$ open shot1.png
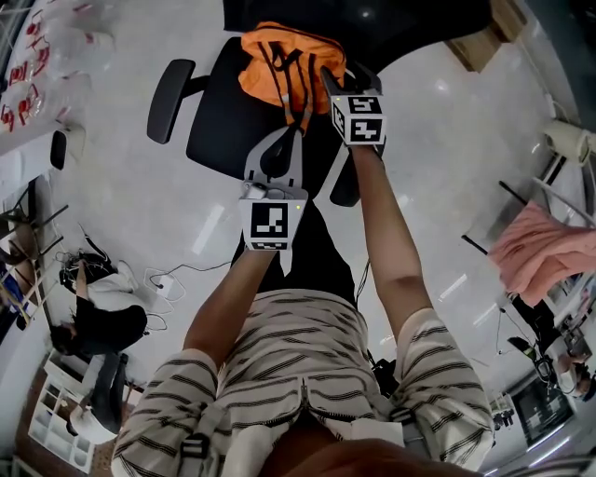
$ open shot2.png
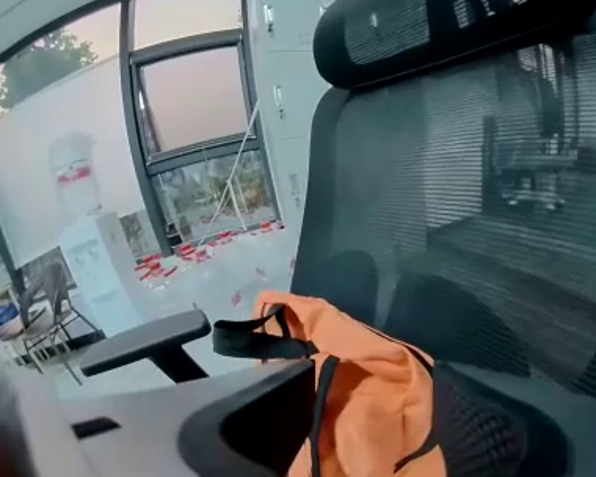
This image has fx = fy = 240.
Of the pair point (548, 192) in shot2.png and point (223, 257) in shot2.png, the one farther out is point (223, 257) in shot2.png.
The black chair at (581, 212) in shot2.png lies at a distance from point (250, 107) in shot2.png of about 214.1 centimeters.
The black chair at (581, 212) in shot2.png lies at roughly 9.3 centimeters from the camera.
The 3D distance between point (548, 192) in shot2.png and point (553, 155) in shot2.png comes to 3.1 centimeters.
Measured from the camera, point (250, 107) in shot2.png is 186.8 centimeters away.
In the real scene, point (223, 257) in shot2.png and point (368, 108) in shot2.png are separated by 123.2 centimeters, point to point.
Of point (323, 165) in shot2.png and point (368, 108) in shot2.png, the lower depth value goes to point (368, 108) in shot2.png.
